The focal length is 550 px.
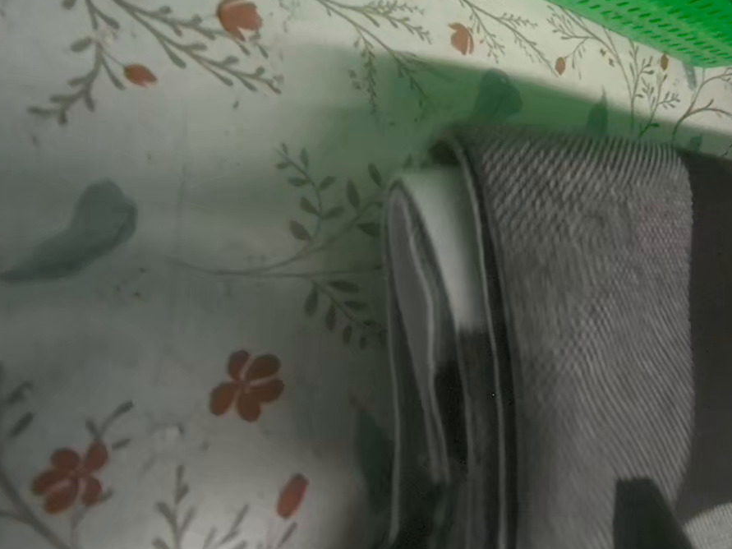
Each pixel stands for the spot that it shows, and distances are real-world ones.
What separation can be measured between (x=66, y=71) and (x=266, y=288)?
2.55 inches

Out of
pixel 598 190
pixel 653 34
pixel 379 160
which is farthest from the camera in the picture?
pixel 653 34

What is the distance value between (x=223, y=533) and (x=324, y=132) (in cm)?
9.9

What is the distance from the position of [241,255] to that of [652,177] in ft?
0.365

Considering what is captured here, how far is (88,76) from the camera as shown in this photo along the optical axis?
0.149 meters

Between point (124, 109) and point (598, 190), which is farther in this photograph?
point (124, 109)

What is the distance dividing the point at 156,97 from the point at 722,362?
0.568 ft

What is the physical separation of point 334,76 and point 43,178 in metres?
0.074

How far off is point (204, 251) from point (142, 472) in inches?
1.86

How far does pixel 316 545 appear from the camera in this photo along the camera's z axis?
164 mm

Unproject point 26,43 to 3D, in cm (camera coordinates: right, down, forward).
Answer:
(-7.2, -4.9, 14.5)

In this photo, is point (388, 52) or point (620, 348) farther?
point (388, 52)

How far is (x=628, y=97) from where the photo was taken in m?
0.237

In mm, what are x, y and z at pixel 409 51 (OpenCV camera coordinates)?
(15, -72, 186)

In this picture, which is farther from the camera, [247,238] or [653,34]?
[653,34]

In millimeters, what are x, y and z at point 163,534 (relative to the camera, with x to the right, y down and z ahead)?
(-41, 52, 150)

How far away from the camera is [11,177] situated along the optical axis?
0.142 metres

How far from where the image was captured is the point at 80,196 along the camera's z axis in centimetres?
14.7

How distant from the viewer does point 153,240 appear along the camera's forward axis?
0.500 feet

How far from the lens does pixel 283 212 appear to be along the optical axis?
0.542 feet

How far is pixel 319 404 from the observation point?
0.166m

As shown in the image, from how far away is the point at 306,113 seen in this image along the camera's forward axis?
170mm

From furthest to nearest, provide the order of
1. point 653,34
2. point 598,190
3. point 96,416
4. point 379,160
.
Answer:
point 653,34 → point 379,160 → point 96,416 → point 598,190
